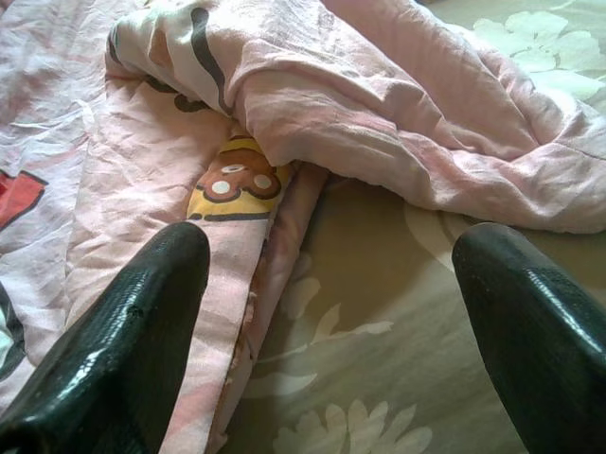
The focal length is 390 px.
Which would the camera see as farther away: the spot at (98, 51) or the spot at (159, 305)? spot at (98, 51)
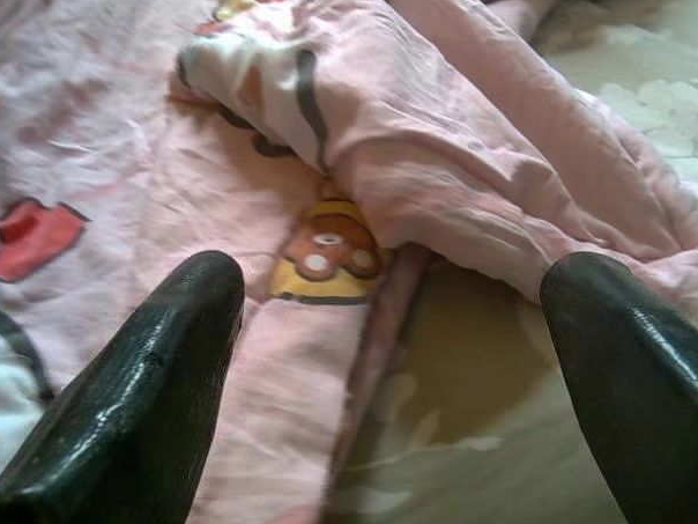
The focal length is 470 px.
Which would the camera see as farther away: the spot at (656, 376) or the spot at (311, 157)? spot at (311, 157)
